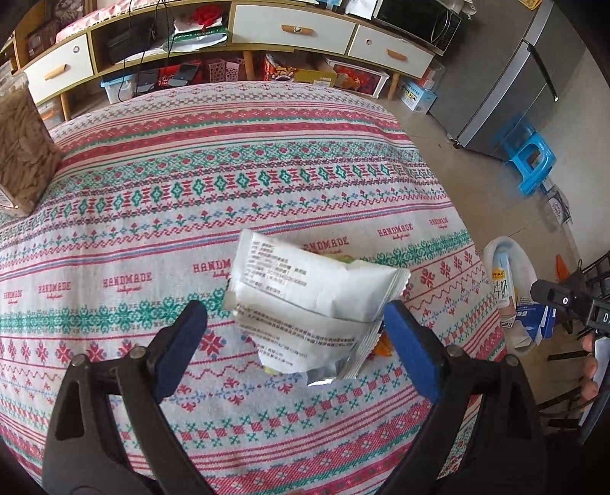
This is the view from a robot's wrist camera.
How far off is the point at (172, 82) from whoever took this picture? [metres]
0.602 metres
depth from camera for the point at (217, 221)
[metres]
0.159 metres
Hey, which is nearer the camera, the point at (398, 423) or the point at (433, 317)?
the point at (398, 423)
